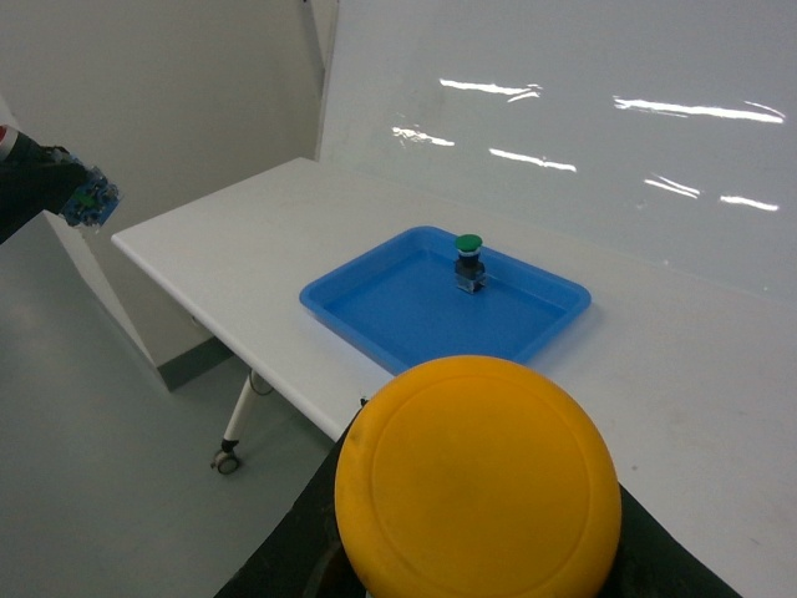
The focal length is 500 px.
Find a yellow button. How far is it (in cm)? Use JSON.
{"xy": [477, 488], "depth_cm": 6.5}
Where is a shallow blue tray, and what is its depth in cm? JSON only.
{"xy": [394, 302], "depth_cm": 70.0}
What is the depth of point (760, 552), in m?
0.385
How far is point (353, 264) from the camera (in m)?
0.739
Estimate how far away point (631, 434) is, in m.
0.485
